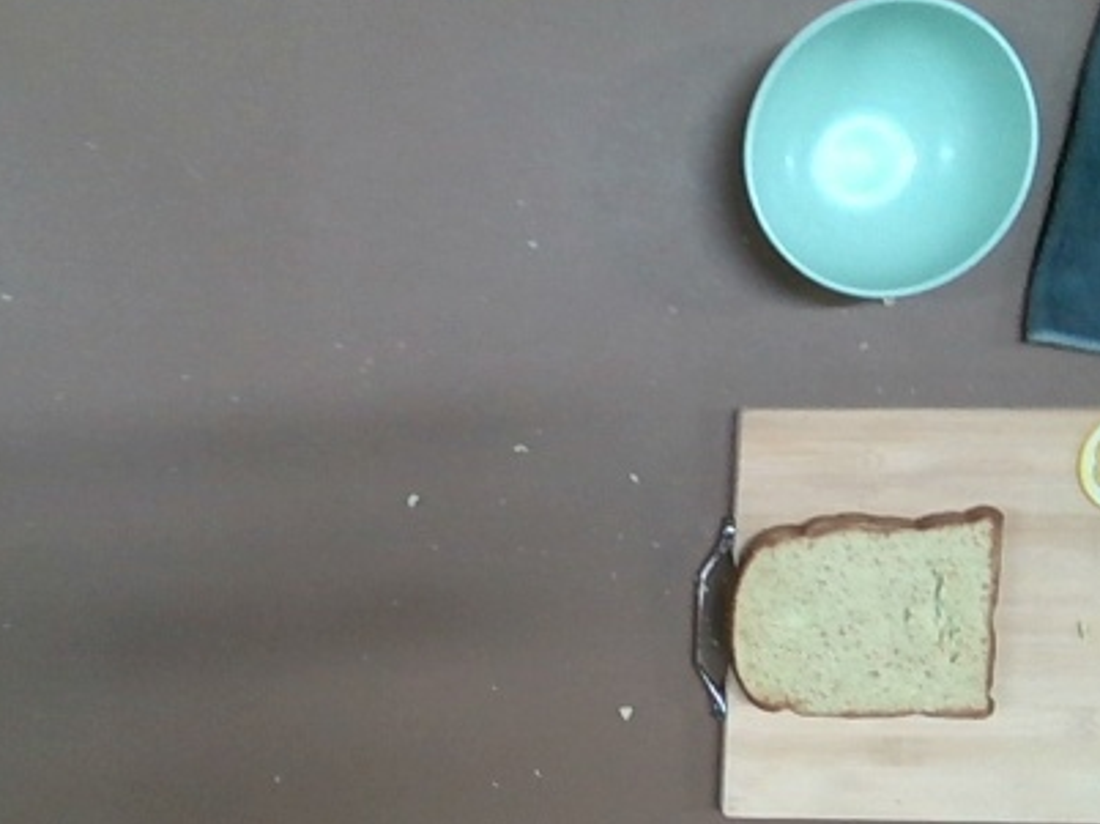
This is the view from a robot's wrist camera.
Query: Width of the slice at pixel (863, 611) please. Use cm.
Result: My estimate is 14.5cm.
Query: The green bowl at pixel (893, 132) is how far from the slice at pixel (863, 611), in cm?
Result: I'd say 24.8cm.
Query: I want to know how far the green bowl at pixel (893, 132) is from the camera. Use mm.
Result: It's roughly 519mm from the lens.
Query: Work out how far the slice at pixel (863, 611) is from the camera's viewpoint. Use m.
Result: Somewhere near 0.580m.
